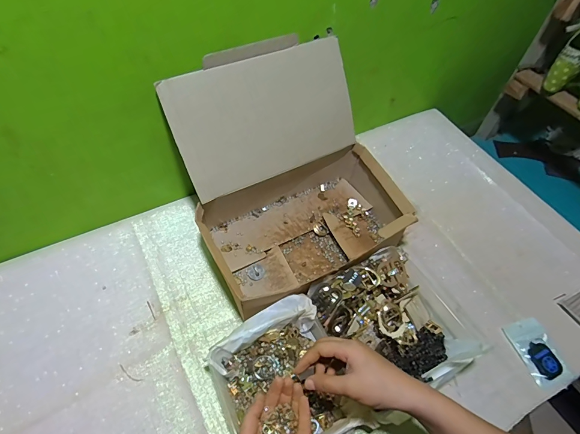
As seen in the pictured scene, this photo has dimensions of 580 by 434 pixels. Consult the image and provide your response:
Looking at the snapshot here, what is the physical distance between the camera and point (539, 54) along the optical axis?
0.79m

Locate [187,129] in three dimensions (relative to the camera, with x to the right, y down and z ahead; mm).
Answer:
(-156, -134, 511)

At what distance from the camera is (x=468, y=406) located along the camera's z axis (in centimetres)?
49.1

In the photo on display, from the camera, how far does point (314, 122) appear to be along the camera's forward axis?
0.61 meters

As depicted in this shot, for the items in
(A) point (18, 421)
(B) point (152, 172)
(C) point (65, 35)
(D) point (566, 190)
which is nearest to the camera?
(C) point (65, 35)

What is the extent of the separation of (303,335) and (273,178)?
0.947 feet

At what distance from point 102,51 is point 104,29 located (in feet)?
0.09

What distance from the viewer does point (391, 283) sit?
0.52 m

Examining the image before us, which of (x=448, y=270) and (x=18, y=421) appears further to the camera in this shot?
(x=448, y=270)

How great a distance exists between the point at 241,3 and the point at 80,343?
1.841 feet

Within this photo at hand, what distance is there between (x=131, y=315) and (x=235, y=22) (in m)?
0.48

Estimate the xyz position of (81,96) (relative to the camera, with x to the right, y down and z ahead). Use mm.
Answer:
(-280, -163, 451)

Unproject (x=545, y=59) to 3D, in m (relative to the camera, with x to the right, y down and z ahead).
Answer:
(0.604, -0.373, 0.794)

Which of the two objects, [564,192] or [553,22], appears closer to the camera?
[553,22]

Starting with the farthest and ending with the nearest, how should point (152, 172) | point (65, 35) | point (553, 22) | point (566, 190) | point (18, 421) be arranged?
point (566, 190)
point (553, 22)
point (152, 172)
point (18, 421)
point (65, 35)

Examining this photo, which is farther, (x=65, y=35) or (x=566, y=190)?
(x=566, y=190)

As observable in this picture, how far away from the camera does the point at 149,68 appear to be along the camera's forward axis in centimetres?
47.7

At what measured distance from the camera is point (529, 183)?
95.7cm

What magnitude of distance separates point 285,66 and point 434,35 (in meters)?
0.34

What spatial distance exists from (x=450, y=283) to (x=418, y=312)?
0.10 m

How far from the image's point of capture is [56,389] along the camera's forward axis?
0.48 metres

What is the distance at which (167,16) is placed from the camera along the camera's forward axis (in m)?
0.45

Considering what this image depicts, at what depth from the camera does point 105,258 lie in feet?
1.96
